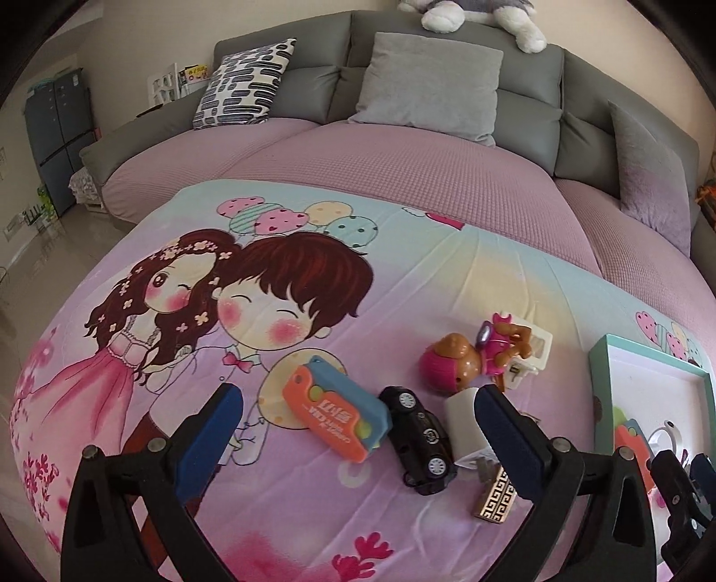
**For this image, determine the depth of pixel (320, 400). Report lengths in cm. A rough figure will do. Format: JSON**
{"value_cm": 16}

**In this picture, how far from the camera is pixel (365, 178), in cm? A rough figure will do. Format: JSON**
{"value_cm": 41}

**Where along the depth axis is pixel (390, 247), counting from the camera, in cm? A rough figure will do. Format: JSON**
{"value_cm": 28}

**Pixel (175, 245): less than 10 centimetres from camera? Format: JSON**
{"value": false}

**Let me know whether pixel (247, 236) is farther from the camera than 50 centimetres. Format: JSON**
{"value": false}

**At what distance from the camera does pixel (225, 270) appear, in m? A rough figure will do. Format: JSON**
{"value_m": 0.25}

